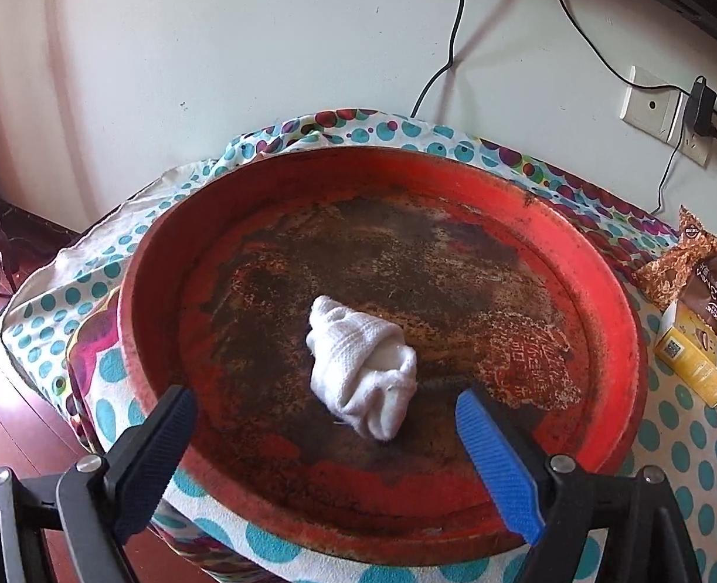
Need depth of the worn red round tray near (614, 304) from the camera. The worn red round tray near (614, 304) sits about 0.208 m away.
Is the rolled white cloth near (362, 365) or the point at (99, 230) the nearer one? The rolled white cloth near (362, 365) is closer.
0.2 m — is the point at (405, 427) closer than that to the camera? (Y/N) Y
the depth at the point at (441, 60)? It's 0.412 m away.
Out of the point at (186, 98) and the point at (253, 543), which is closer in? Going with the point at (253, 543).
